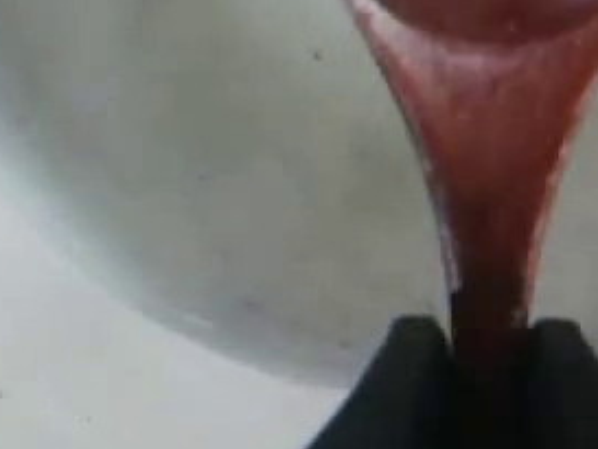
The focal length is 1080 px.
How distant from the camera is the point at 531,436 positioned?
95mm

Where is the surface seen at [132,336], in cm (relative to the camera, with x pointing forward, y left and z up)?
(21.2, 3.0, -2.0)

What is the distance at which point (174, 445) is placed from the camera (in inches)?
8.79

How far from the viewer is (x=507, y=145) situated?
0.100 metres

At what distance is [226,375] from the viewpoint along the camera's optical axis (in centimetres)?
21.2

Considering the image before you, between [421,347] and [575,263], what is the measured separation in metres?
0.044

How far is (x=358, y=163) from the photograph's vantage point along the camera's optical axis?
0.170 meters

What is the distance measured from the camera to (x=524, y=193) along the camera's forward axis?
0.101 meters

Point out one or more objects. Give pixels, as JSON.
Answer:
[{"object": "pale bowl", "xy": [42, 82]}]

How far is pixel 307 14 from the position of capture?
165 millimetres

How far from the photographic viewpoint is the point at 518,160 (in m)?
0.101

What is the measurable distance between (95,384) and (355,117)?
0.084 metres

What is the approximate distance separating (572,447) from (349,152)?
89mm

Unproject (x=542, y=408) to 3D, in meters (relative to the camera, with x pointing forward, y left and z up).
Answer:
(0.095, -0.021, -0.016)
